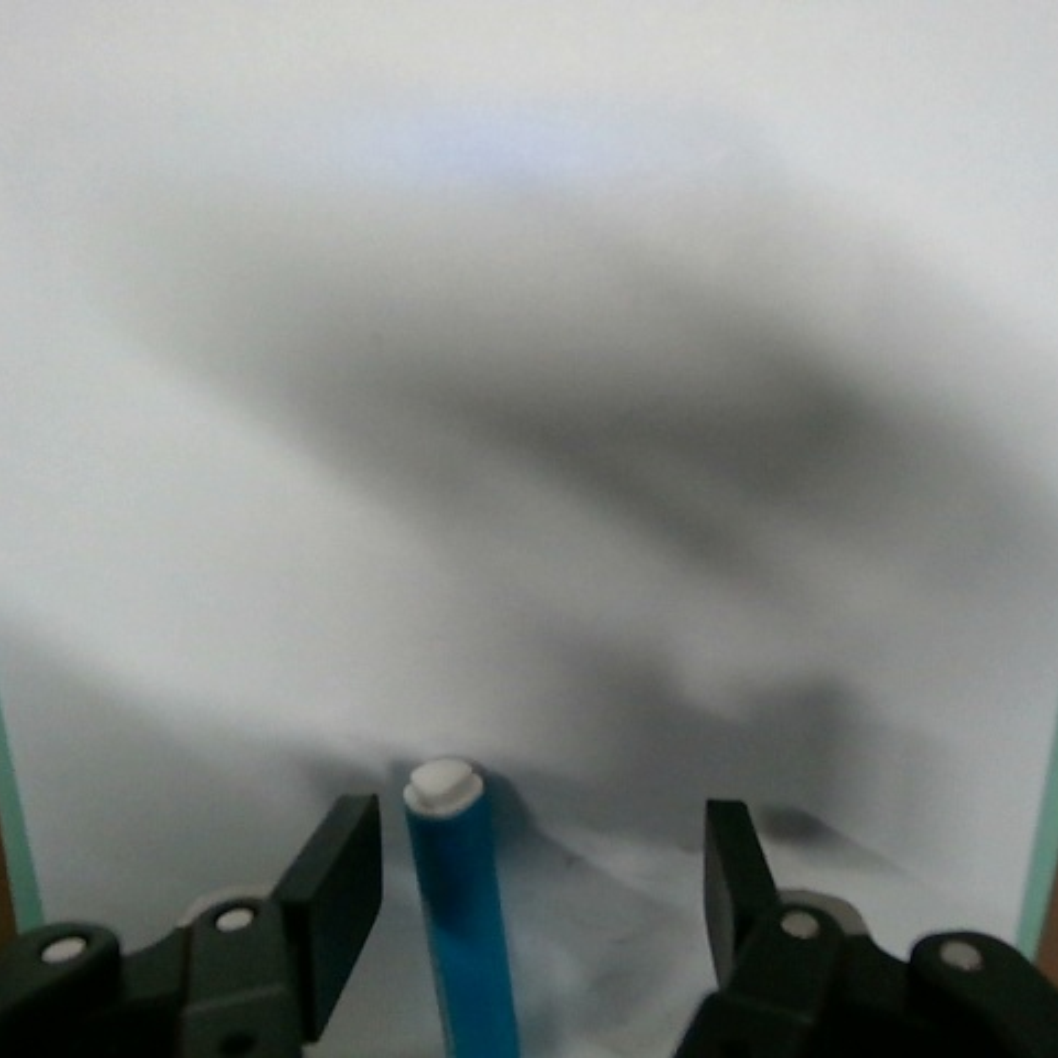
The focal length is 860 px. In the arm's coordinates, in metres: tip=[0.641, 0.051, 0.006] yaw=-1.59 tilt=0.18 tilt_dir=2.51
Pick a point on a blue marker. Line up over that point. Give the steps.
Blue marker: pixel (463, 926)
Spot straight below the gripper: (552, 818)
Offset right in the image ≈ -0.016 m
Offset up in the image ≈ -0.016 m
Image right, in the arm's axes = (cos(yaw), sin(yaw)) = (cos(-1.59), sin(-1.59)) = (-0.019, -1.000)
Image up, in the arm's axes = (-sin(yaw), cos(yaw)) = (1.000, -0.019)
Move = offset right · image right + offset up · image up = -0.016 · (-0.019, -1.000) + (-0.016) · (1.000, -0.019) = (-0.016, 0.016) m
New position = tip + move = (0.641, 0.051) + (-0.016, 0.016) = (0.625, 0.067) m
Length of the move = √((-0.016)² + 0.016²) = 0.023 m
Already lined up (within 0.02 m)? 0.023 ≥ 0.02, so no
